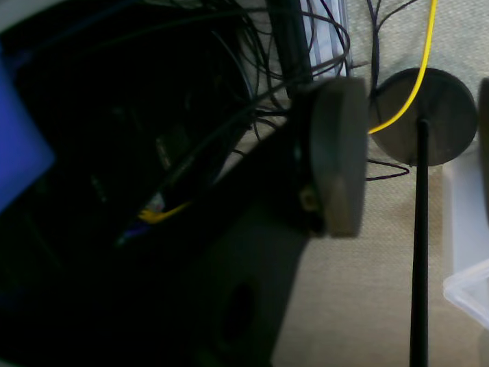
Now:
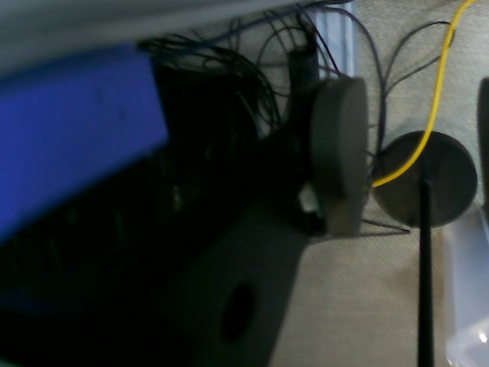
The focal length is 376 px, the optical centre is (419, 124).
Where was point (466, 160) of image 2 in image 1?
[466, 97]
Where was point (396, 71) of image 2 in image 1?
[387, 2]
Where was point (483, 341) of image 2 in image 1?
[480, 280]
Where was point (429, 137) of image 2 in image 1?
[426, 75]
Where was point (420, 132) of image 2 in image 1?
[416, 69]
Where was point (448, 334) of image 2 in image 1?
[445, 273]
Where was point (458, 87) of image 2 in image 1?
[457, 19]
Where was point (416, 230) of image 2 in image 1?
[414, 169]
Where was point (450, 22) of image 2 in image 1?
out of view
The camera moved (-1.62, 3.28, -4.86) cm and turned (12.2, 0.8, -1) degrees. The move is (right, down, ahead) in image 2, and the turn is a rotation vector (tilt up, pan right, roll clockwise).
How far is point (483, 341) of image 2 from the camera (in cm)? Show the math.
In image 1: (480, 280)
Lens distortion: small
With the camera's turn undone = (480, 280) rotated by (-12.2, -0.8, 1) degrees = (478, 385)
Disparity in y = 385 - 341 = 44 px
Pixels from centre = 385 - 124 = 261 px
Depth = (focal length · move down - pixels from centre · move ahead) / disparity = (376 · 3.28 - 261 · (-4.86)) / 44 = (1233.28 - (-1268.46)) / 44 = 2501.74 / 44 = 56.9 cm
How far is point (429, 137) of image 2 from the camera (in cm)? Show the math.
In image 1: (426, 75)
Lens distortion: small
With the camera's turn undone = (426, 75) rotated by (-12.2, -0.8, 1) degrees = (421, 155)
Disparity in y = 155 - 137 = 18 px
Pixels from centre = 155 - 124 = 31 px
Depth = (focal length · move down - pixels from centre · move ahead) / disparity = (376 · 3.28 - 31 · (-4.86)) / 18 = (1233.28 - (-150.66)) / 18 = 1383.94 / 18 = 76.9 cm
